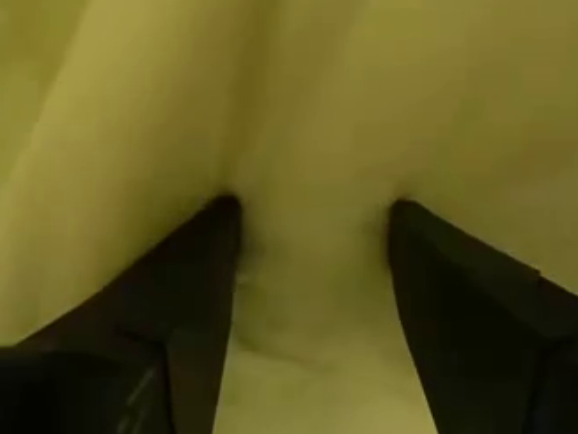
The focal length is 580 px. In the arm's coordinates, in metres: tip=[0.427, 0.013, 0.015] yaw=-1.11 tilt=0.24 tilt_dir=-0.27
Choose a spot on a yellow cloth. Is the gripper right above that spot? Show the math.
Yellow cloth: at (311, 190)
Spot straight below the gripper: (318, 228)
Error right in the picture ≈ -0.002 m
Error up in the picture ≈ 0.008 m
Picture right, in the arm's axes = (cos(yaw), sin(yaw)) = (cos(-1.11), sin(-1.11)) = (0.445, -0.896)
Picture up, in the arm's axes = (-sin(yaw), cos(yaw)) = (0.896, 0.445)
Move = error right × picture right + error up × picture up = -0.002 × (0.445, -0.896) + 0.008 × (0.896, 0.445) = (0.006, 0.005) m
New position = tip + move = (0.427, 0.013) + (0.006, 0.005) = (0.433, 0.018) m
Length of the move = √(0.006² + 0.005²) = 0.008 m
Lined up (within 0.02 m)? 0.008 < 0.02, so yes
